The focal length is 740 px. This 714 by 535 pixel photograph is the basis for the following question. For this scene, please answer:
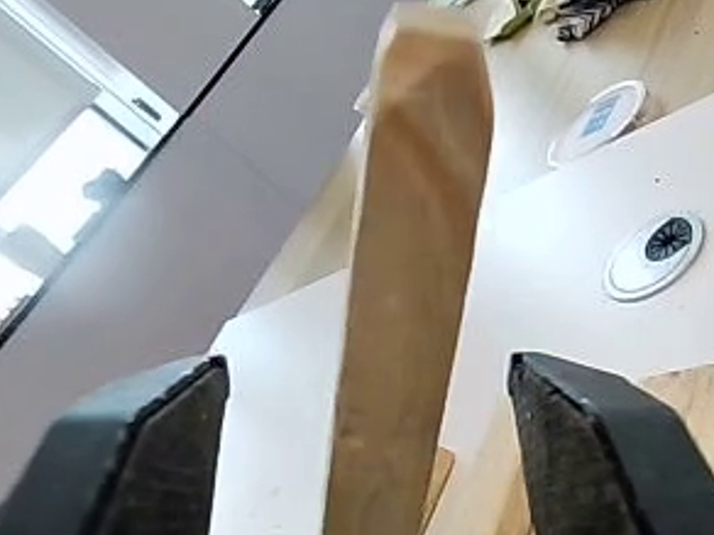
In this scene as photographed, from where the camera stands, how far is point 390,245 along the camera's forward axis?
0.317 ft

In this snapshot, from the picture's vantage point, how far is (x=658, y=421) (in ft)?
0.236

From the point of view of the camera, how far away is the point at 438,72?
9.2 cm

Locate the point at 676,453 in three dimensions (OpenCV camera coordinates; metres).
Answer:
(0.030, 0.017, 0.068)

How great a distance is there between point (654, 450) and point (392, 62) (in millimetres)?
54

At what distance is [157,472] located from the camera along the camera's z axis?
0.072 m

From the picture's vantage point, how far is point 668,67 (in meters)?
0.565

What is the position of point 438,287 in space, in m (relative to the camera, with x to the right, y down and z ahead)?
(0.011, 0.003, 0.098)

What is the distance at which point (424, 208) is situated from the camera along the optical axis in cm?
9.5

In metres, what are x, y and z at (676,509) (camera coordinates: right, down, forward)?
(0.027, 0.021, 0.062)

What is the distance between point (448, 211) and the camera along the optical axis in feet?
0.312

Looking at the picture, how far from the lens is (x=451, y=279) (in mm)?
98

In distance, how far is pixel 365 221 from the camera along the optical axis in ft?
0.314
